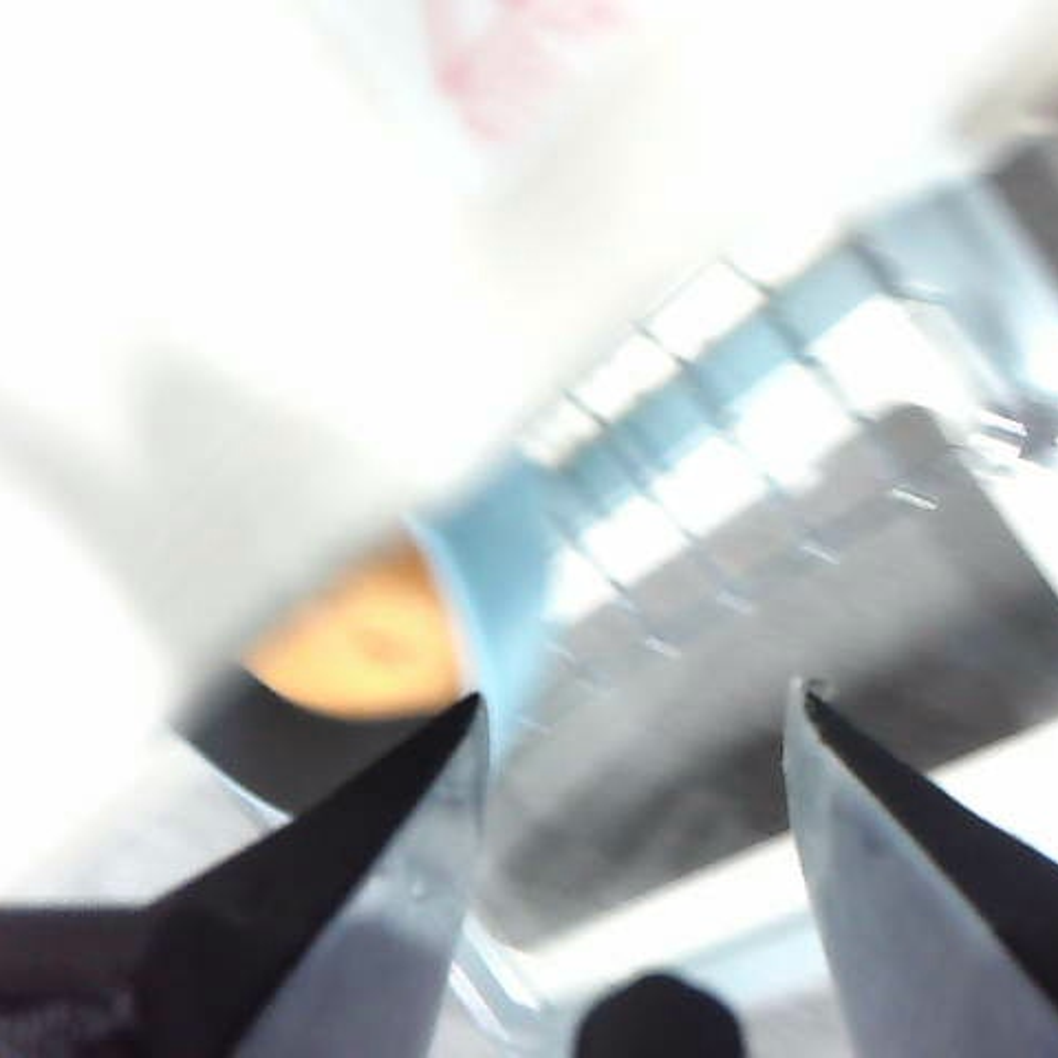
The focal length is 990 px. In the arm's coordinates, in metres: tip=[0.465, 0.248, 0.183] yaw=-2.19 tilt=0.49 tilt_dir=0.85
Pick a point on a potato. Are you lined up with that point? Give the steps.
Potato: pixel (366, 642)
Going straight down, the gripper lands at: (917, 460)
Offset right in the image: about -0.074 m
Offset up in the image: about -0.016 m
Image right, in the arm's axes = (cos(yaw), sin(yaw)) = (cos(-2.19), sin(-2.19)) = (-0.580, -0.814)
Image up, in the arm's axes = (-sin(yaw), cos(yaw)) = (0.814, -0.580)
Move = offset right * image right + offset up * image up = -0.074 * (-0.580, -0.814) + (-0.016) * (0.814, -0.580) = (0.030, 0.070) m
New position = tip + move = (0.465, 0.248) + (0.030, 0.070) = (0.495, 0.318) m
Length of the move = sqrt(0.030^2 + 0.070^2) = 0.076 m
Lined up (within 0.02 m)? 0.076 >= 0.02, so no
